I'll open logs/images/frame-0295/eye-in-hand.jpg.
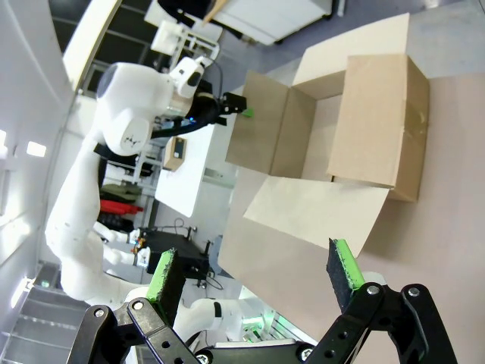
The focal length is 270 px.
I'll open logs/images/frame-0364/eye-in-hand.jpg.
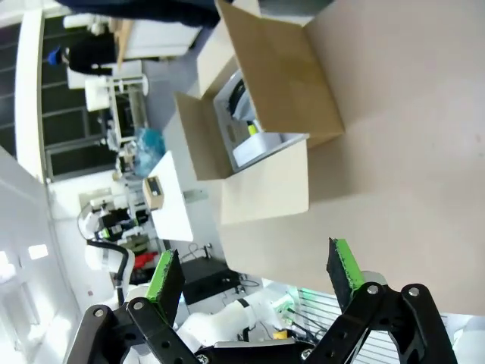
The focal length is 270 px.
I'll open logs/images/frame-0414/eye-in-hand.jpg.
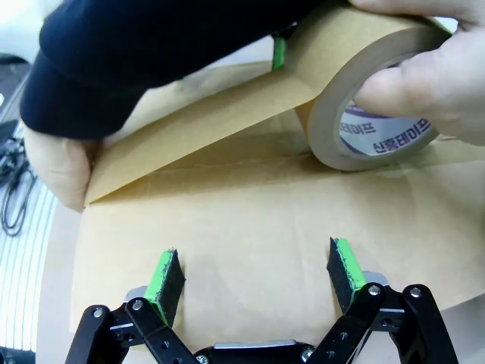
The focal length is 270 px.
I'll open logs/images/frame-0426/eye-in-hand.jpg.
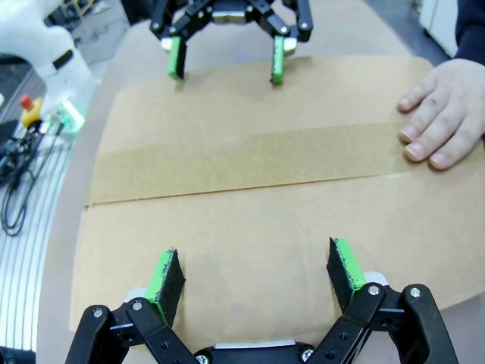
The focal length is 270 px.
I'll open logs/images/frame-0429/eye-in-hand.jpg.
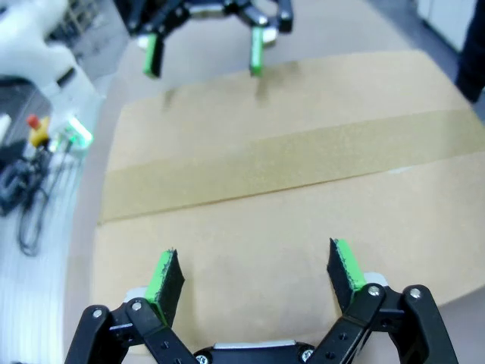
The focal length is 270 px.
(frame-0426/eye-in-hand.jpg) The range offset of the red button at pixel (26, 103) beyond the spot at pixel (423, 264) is 18.1 inches.
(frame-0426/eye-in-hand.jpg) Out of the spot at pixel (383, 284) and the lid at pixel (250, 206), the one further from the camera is the lid at pixel (250, 206).
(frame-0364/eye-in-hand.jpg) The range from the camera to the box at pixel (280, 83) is 17.2 inches.
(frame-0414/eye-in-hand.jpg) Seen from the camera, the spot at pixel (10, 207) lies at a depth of 20.3 inches.
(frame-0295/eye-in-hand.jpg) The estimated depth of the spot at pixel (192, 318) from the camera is 30.0 inches.
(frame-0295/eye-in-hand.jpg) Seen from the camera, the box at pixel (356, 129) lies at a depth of 17.1 inches.
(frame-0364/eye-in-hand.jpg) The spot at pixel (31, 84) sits 158.7 inches from the camera.
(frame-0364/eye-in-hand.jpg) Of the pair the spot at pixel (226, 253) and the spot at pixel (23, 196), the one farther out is the spot at pixel (23, 196).
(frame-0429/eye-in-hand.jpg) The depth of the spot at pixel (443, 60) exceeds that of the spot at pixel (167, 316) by 56.0 inches.
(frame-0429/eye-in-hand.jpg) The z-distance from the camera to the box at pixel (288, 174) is 7.4 inches.
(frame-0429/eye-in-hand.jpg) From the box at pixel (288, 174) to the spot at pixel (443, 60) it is 87.6 inches.
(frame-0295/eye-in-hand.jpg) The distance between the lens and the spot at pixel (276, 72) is 101.9 inches.
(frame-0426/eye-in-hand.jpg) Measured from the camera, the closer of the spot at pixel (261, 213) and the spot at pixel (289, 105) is the spot at pixel (261, 213).
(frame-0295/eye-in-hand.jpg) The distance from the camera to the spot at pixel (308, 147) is 28.8 inches.
